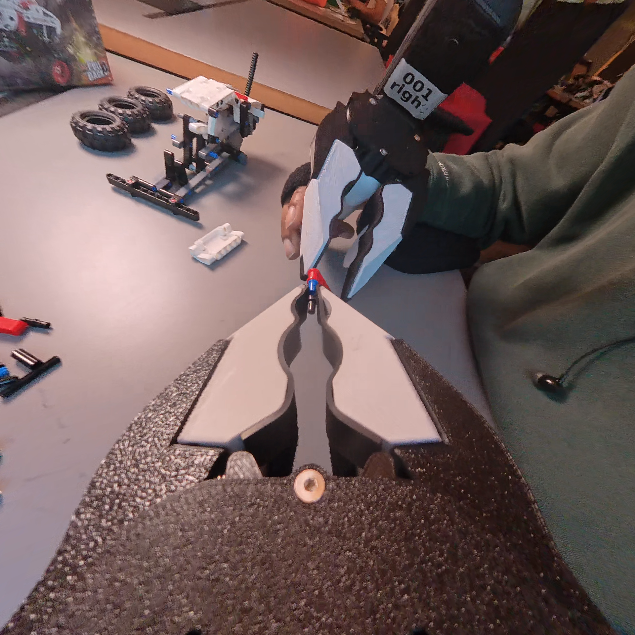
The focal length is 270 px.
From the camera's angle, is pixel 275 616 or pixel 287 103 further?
pixel 287 103

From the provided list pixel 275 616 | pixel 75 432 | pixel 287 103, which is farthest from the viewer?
pixel 287 103

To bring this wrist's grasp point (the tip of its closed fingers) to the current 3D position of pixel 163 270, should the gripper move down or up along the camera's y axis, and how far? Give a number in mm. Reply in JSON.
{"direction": "up", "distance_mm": 28}

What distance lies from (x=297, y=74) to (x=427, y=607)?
830mm

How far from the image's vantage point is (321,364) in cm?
22.7

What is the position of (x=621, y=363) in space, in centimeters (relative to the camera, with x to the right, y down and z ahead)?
(19.3, 2.9, 16.9)

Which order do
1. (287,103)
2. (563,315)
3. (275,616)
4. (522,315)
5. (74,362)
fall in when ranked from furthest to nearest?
(287,103) → (522,315) → (563,315) → (74,362) → (275,616)

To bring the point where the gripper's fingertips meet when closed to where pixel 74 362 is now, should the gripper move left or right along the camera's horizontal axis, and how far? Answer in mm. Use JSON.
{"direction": "left", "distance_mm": 162}

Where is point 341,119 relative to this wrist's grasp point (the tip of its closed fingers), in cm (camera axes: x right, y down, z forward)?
(1.7, -12.5, 3.6)

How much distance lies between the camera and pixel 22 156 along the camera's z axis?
277 mm

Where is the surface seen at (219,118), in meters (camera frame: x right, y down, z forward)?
(-0.122, -0.248, 0.332)

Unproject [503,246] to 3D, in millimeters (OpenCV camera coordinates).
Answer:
(285, -109, 408)

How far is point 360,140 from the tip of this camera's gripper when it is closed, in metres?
0.12

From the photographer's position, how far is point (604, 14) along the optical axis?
2.221ft

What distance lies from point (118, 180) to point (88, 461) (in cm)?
26.6

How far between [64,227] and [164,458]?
28.6 centimetres

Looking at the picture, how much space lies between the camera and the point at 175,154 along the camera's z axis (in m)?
0.35

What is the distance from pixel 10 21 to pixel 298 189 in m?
0.43

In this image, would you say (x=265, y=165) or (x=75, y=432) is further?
(x=265, y=165)

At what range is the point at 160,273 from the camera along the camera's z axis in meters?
0.24

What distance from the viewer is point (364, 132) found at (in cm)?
19.0

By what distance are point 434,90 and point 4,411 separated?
33.6 cm

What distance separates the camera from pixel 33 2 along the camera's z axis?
0.31 meters

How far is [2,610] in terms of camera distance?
0.12 m

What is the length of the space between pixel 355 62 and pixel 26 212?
1.08m

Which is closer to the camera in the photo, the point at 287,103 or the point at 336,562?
the point at 336,562

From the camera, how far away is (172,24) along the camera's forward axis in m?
0.58
